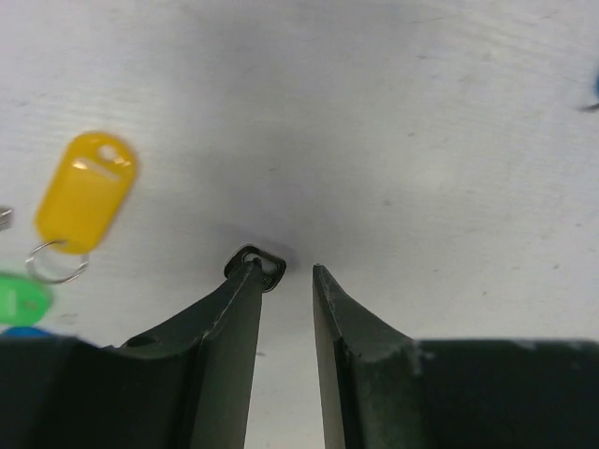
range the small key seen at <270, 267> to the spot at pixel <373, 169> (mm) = 59
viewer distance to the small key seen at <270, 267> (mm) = 157
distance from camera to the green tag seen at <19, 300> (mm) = 143
